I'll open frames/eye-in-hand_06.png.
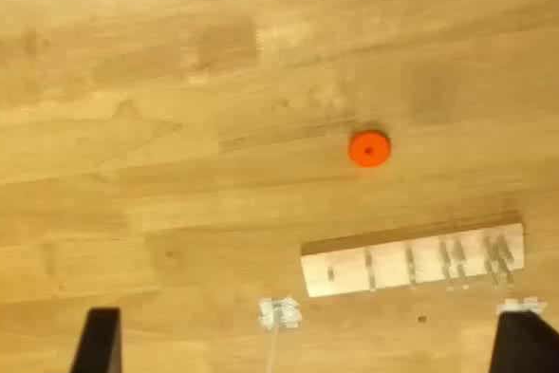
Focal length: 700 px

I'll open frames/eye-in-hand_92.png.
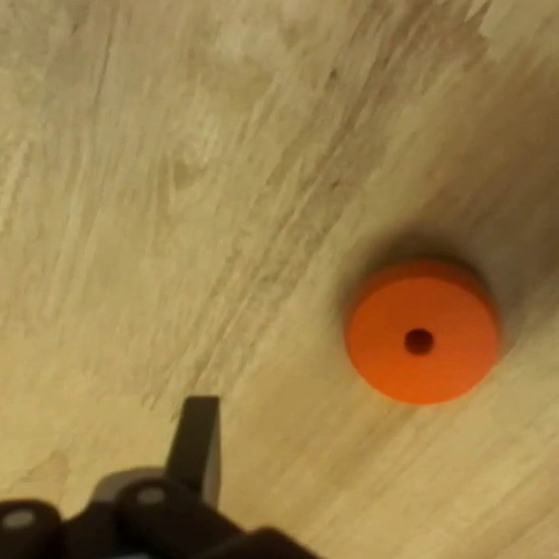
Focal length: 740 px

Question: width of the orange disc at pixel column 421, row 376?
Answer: About 1.4 in across.

